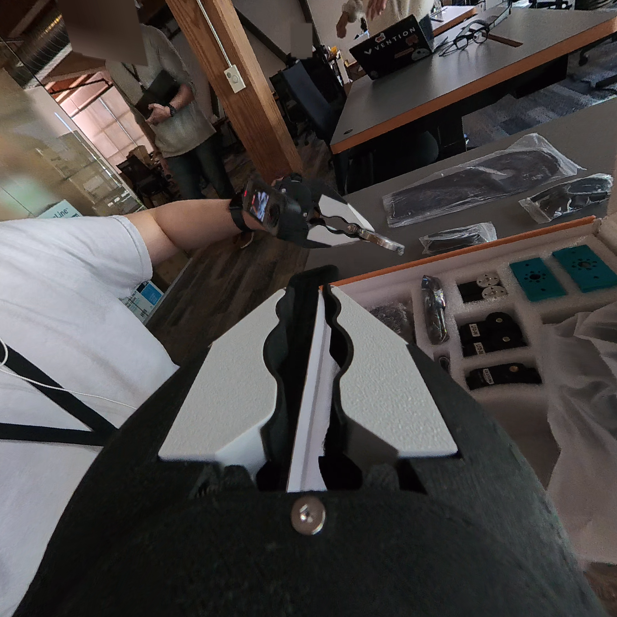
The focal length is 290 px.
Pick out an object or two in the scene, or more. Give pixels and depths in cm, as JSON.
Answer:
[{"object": "foam-lined box", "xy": [453, 253], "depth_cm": 31.6}, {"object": "person", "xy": [177, 118], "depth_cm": 225.5}, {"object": "laptop", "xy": [393, 47], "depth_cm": 131.8}, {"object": "disc", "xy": [384, 242], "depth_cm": 43.5}]

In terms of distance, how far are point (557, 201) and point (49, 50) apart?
251.34 inches

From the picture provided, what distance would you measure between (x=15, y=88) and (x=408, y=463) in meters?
3.394

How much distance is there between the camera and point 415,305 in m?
0.311

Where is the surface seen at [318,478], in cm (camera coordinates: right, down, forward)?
(0.9, 13.5, 22.7)

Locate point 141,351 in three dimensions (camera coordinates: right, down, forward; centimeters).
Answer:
(-24.2, 6.4, 42.4)

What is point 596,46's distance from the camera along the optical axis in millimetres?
2469

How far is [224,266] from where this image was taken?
272.5 centimetres

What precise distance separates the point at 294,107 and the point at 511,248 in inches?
195.20

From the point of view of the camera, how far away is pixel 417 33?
124.4cm

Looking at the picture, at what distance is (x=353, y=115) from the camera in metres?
1.152

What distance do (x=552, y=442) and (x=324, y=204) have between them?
350 mm

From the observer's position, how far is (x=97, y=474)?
0.198 feet

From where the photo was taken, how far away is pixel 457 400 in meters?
0.075

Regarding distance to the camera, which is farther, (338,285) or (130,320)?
(130,320)

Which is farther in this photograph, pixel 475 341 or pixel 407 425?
pixel 475 341

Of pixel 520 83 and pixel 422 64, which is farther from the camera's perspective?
pixel 422 64

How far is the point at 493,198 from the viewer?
49.1 centimetres
